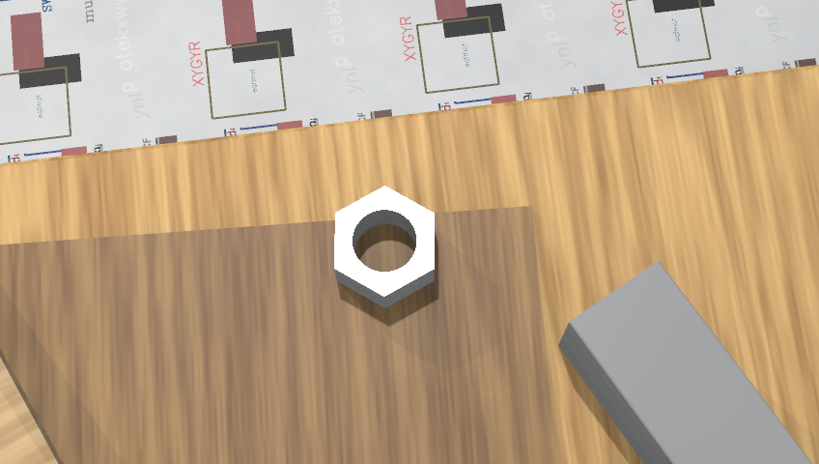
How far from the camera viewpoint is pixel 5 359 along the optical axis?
49.8 centimetres

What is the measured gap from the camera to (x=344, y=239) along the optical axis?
1.617 feet

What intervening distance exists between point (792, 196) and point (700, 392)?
9.2 centimetres

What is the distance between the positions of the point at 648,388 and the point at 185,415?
0.488ft

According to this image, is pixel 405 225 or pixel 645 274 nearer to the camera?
pixel 645 274

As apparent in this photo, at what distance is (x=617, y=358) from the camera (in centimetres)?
46.4

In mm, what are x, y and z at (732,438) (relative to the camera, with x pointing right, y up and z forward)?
(96, -62, 457)

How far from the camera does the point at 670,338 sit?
1.527 ft

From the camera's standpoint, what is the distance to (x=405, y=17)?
4.000 ft

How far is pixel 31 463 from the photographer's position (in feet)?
1.577

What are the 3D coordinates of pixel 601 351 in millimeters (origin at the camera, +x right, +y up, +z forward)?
(58, -36, 465)

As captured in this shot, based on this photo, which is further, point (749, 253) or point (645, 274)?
point (749, 253)

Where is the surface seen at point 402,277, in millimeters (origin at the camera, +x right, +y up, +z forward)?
(-2, -15, 489)

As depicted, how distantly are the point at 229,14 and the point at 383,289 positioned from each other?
76.9cm

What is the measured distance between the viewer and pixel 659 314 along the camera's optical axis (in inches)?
18.41

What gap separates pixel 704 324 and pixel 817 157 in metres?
0.090

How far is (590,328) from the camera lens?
466 mm

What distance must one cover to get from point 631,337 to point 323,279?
10.6 centimetres

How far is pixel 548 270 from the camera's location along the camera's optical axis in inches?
20.08

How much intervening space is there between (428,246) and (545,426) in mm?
69
